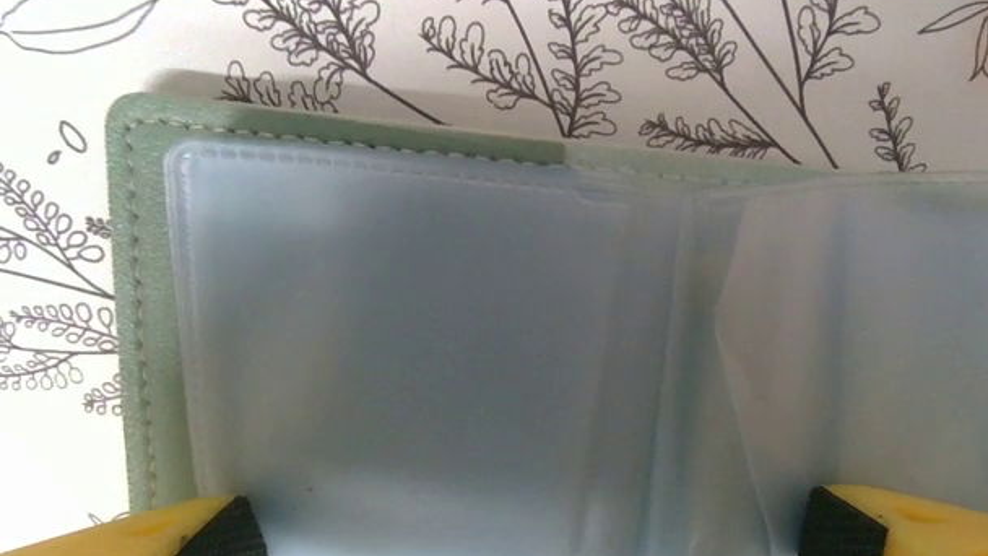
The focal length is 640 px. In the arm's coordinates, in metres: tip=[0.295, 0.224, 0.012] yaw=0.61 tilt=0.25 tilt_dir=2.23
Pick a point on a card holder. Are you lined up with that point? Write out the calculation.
Card holder: pixel (137, 374)
Going straight down, the gripper lands at: (532, 517)
Error right in the picture ~ -0.056 m
Error up in the picture ~ 0.022 m
Picture right, in the arm's axes = (cos(yaw), sin(yaw)) = (cos(0.61), sin(0.61)) = (0.820, 0.573)
Picture up, in the arm's axes = (-sin(yaw), cos(yaw)) = (-0.573, 0.820)
Move = error right * picture right + error up * picture up = -0.056 * (0.820, 0.573) + 0.022 * (-0.573, 0.820) = (-0.059, -0.014) m
New position = tip + move = (0.295, 0.224) + (-0.059, -0.014) = (0.236, 0.210) m
Length of the move = sqrt((-0.059)**2 + (-0.014)**2) = 0.061 m
Lined up (within 0.02 m)? 0.061 >= 0.02, so no
